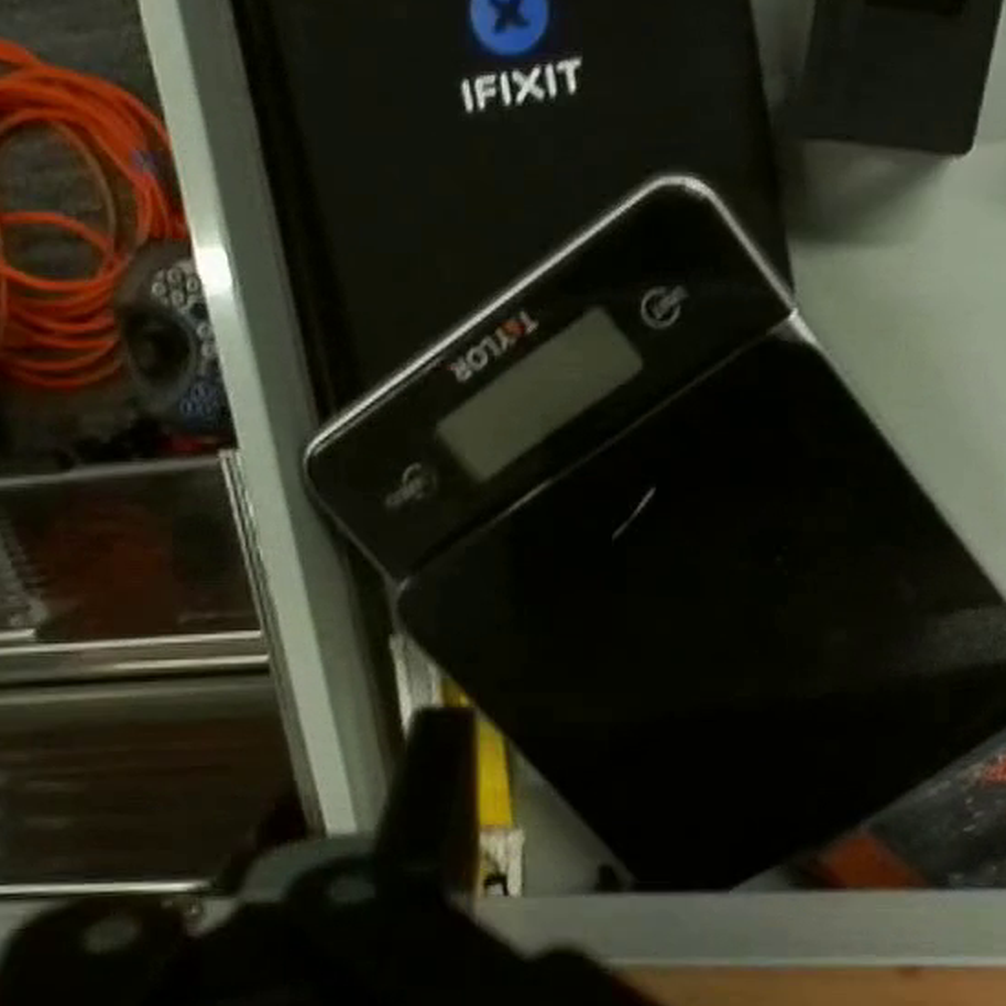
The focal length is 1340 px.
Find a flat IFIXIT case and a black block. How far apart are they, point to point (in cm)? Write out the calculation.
Flat IFIXIT case: pixel (510, 142), depth ≈ 36.7 cm
Black block: pixel (902, 41), depth ≈ 33.1 cm
Gap in the image plane ≈ 9.9 cm
Depth gap = 36.7 - 33.1 = 3.6 cm
Straight-line distance = √(gap in the image plane² + depth gap²) = √(9.9² + 3.6²) = 10.5 cm
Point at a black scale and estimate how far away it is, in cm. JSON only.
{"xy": [732, 578], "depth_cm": 38.8}
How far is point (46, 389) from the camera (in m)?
1.35
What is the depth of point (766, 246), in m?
0.37
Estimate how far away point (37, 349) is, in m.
1.33
